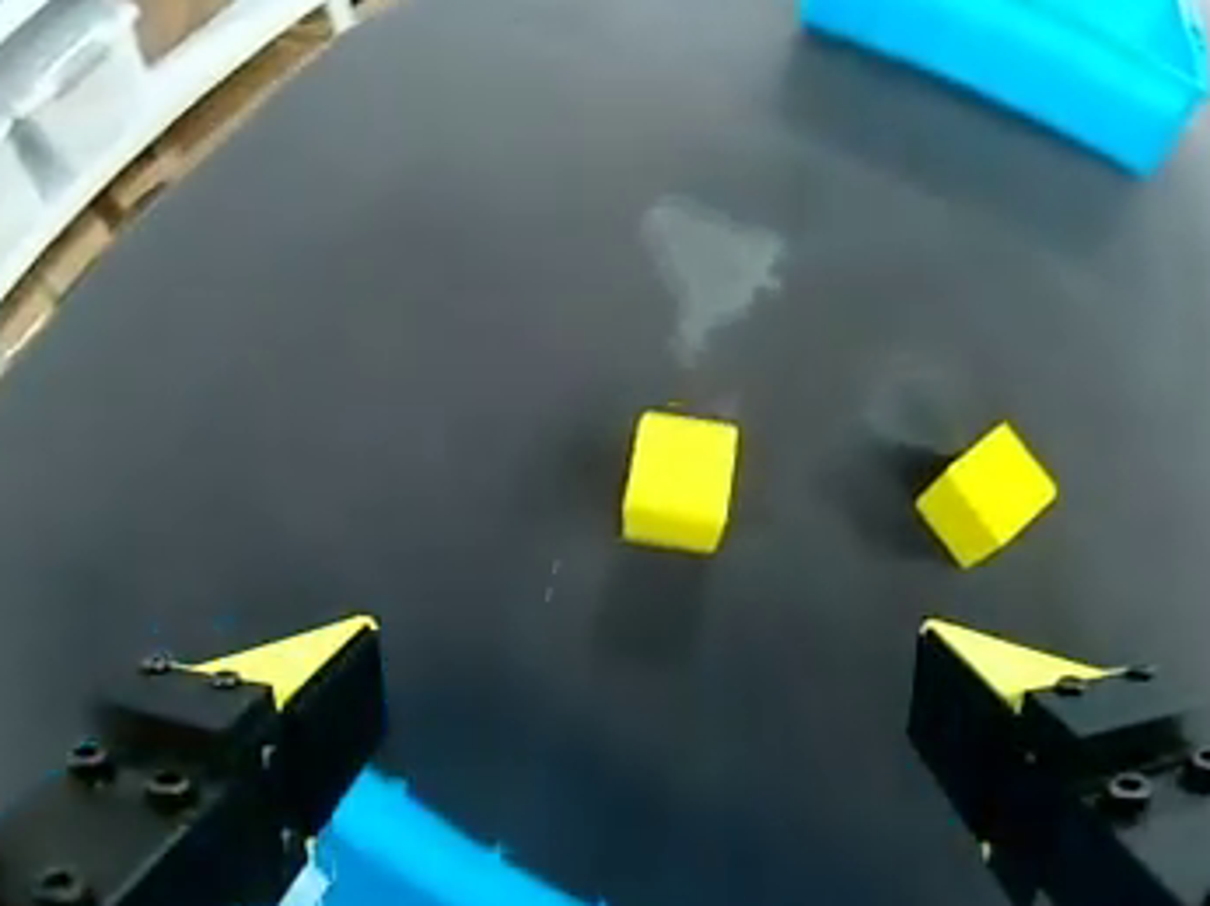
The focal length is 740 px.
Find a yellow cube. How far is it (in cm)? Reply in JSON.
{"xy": [683, 477], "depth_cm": 21.3}
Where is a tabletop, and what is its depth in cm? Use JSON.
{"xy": [473, 180], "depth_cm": 30.9}
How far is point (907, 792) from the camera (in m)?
0.191
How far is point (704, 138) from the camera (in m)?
0.326
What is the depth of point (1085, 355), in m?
0.273
